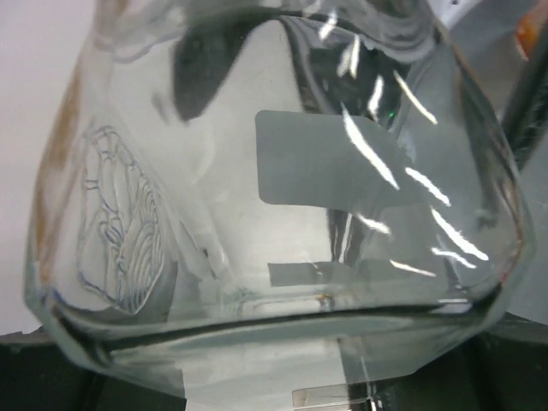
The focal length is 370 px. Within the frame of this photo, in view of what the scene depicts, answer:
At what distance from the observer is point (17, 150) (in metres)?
0.406

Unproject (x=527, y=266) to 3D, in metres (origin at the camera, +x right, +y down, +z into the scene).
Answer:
(0.331, 0.080, 0.460)

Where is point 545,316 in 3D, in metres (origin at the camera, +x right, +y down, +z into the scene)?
(0.349, 0.143, 0.450)

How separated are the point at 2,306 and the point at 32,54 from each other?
0.281m

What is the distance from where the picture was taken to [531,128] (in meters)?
0.089

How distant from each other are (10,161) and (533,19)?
766 mm

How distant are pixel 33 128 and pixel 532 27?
0.723 metres

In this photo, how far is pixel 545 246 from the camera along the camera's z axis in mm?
484

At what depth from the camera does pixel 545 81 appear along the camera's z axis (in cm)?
7.9

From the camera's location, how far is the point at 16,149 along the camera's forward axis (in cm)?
40.5

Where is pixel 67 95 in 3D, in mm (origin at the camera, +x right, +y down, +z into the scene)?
(-232, -124, 428)

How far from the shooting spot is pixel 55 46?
447 mm

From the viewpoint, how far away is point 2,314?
1.179 ft

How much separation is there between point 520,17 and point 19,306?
823mm

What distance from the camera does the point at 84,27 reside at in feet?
1.509

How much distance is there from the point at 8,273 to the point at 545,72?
1.446ft

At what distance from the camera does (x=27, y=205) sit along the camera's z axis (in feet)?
1.283
